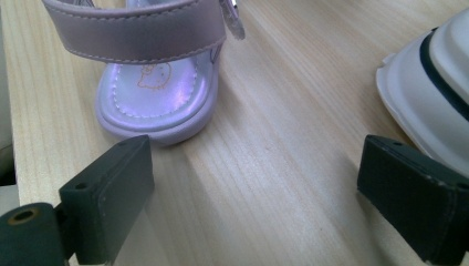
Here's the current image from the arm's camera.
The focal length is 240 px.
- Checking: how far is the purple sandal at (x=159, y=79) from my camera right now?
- 0.105 m
